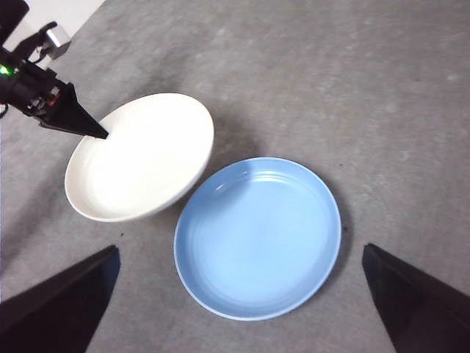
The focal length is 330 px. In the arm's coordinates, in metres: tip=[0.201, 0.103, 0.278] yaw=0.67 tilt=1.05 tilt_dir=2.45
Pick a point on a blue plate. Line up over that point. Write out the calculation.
Blue plate: at (258, 237)
Where the gripper would land: below the picture
Error right in the picture ≈ -0.061 m
Error up in the picture ≈ 0.129 m
Picture right, in the arm's axes = (cos(yaw), sin(yaw)) = (cos(0.67), sin(0.67)) = (0.784, 0.621)
Picture up, in the arm's axes = (-sin(yaw), cos(yaw)) = (-0.621, 0.784)
Move = error right * picture right + error up * picture up = -0.061 * (0.784, 0.621) + 0.129 * (-0.621, 0.784) = (-0.128, 0.063) m
New position = tip + move = (0.201, 0.103) + (-0.128, 0.063) = (0.073, 0.166) m
Distance to move = sqrt((-0.128)^2 + 0.063^2) = 0.143 m
Lined up before moving (within 0.02 m)? 0.143 >= 0.02, so no
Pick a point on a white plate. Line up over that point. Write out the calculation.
White plate: at (140, 156)
Where the gripper would land: below the picture
Error right in the picture ≈ -0.204 m
Error up in the picture ≈ 0.240 m
Picture right, in the arm's axes = (cos(yaw), sin(yaw)) = (cos(0.67), sin(0.67)) = (0.784, 0.621)
Picture up, in the arm's axes = (-sin(yaw), cos(yaw)) = (-0.621, 0.784)
Move = error right * picture right + error up * picture up = -0.204 * (0.784, 0.621) + 0.240 * (-0.621, 0.784) = (-0.309, 0.061) m
New position = tip + move = (0.201, 0.103) + (-0.309, 0.061) = (-0.108, 0.164) m
Distance to move = sqrt((-0.309)^2 + 0.061^2) = 0.315 m
Lined up before moving (within 0.02 m)? 0.315 >= 0.02, so no
